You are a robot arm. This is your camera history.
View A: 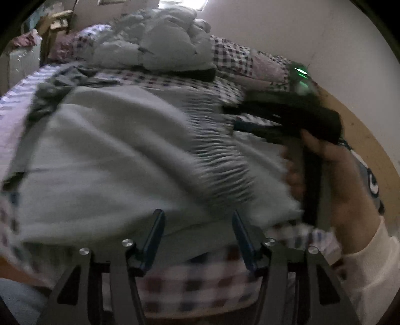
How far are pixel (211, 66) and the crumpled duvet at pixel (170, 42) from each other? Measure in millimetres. approximately 225 mm
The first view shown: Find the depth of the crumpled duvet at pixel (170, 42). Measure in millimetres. approximately 383 mm
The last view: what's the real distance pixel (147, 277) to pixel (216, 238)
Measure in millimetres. approximately 101 mm
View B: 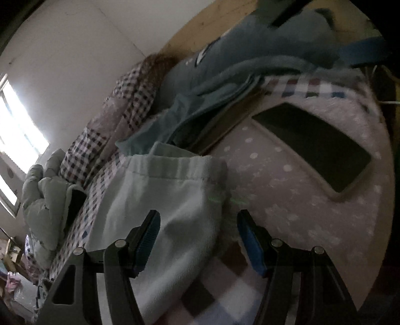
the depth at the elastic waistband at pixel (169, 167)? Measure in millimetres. approximately 161 mm
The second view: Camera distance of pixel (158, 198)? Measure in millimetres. approximately 160 mm
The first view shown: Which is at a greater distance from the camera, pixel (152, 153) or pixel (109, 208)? pixel (152, 153)
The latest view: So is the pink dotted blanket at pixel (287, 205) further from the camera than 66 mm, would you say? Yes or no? yes
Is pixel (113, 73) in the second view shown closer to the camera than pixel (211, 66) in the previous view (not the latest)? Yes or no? no
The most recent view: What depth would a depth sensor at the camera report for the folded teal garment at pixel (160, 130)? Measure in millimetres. approximately 353 mm
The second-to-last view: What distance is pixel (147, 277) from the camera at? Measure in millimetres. approximately 150 mm
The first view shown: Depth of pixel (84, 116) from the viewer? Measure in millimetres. approximately 160 mm
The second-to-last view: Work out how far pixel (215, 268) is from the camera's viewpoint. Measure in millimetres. approximately 173 mm
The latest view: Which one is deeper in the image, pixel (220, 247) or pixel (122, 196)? pixel (122, 196)
